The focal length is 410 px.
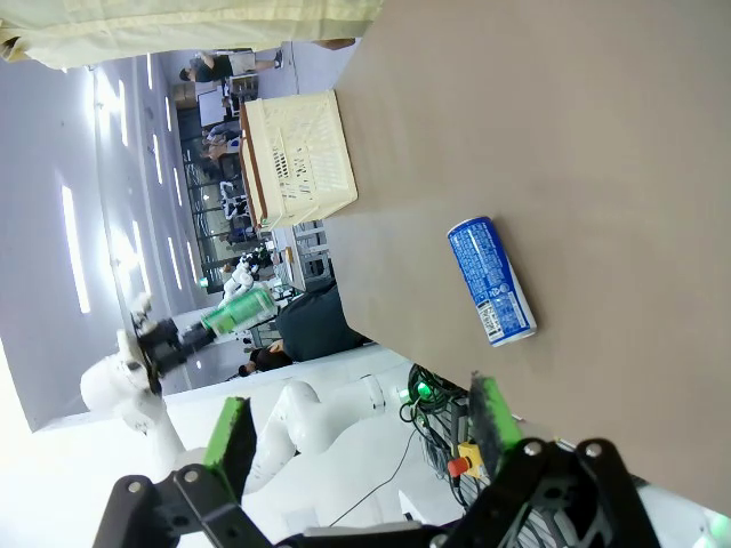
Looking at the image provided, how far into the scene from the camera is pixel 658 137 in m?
0.22

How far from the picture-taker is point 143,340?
2.143ft

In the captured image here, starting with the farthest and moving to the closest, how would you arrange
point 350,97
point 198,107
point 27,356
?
point 198,107, point 27,356, point 350,97

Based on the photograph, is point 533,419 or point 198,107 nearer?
point 533,419

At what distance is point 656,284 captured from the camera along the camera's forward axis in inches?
10.12

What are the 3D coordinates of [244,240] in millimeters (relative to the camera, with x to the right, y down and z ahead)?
(-1619, -554, 5384)

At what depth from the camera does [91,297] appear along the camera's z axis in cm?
286.5

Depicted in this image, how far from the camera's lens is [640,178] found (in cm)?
25.0

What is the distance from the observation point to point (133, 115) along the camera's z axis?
14.719 ft

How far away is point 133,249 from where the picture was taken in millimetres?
4165

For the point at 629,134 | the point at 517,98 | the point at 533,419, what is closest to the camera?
the point at 629,134

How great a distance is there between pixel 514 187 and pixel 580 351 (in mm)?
176

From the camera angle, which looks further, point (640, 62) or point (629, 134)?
point (629, 134)

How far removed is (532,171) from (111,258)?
4.04 metres

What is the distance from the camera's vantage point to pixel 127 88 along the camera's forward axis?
4399 mm

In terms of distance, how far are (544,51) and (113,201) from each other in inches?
179.07

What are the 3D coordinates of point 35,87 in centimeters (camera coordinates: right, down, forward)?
(-249.9, -147.4, 213.8)

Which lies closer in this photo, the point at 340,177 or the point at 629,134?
the point at 629,134

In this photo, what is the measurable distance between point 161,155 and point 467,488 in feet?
18.07

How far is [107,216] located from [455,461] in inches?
159.08

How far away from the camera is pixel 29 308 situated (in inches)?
73.19

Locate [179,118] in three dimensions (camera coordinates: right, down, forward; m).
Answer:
(-2.573, -2.269, 5.025)

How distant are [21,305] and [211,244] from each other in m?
3.54
